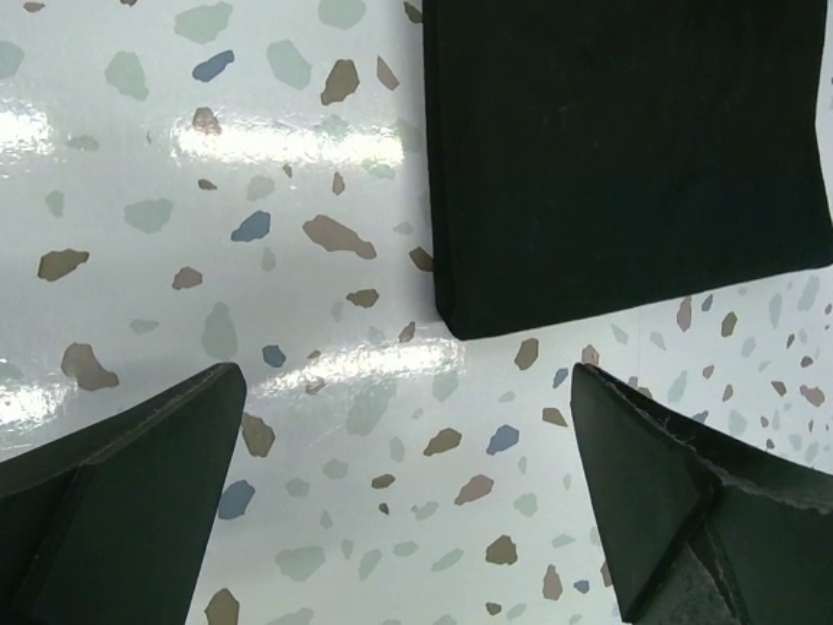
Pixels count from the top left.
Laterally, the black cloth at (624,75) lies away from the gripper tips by 0.099 m right.
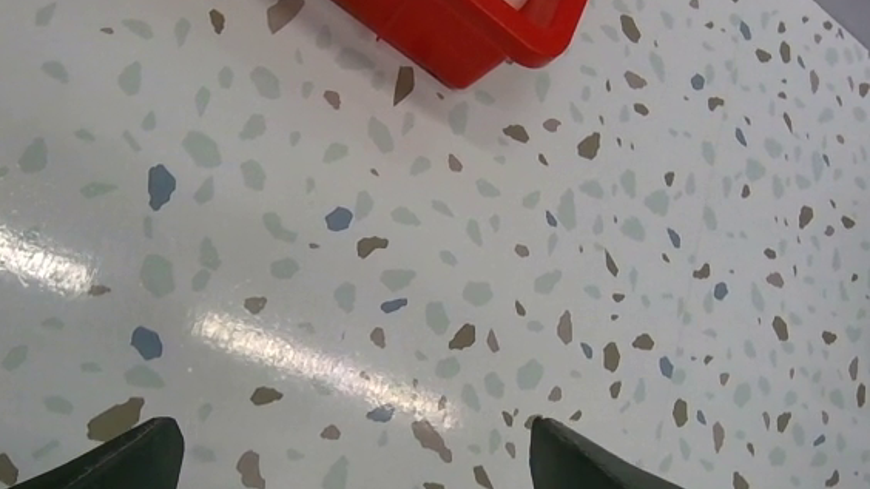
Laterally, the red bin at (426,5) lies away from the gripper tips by 0.029 m right.
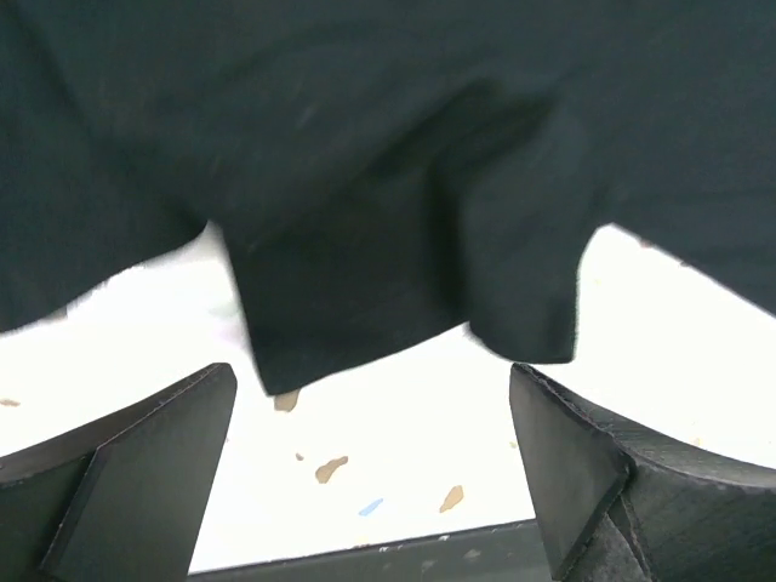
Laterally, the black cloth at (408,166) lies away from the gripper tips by 0.014 m right.
